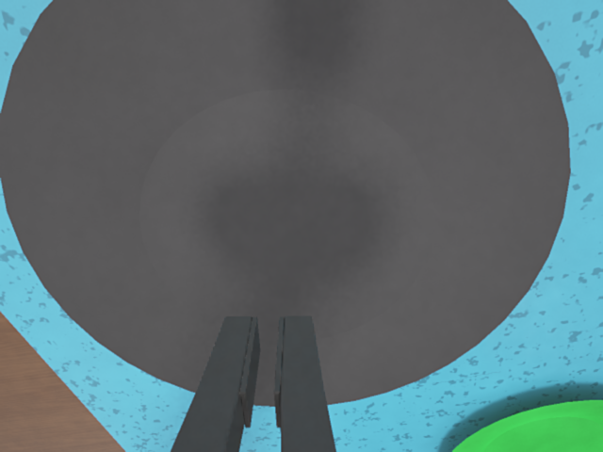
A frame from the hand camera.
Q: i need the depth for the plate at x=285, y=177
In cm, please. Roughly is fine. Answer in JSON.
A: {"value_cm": 16}
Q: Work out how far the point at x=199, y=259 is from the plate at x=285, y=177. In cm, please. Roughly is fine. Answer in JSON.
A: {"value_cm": 7}
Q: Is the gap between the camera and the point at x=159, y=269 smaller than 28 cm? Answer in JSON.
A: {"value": true}
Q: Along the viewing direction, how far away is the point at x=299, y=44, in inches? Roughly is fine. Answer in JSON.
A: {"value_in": 5}
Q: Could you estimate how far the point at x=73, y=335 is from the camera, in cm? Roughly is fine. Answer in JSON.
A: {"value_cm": 22}
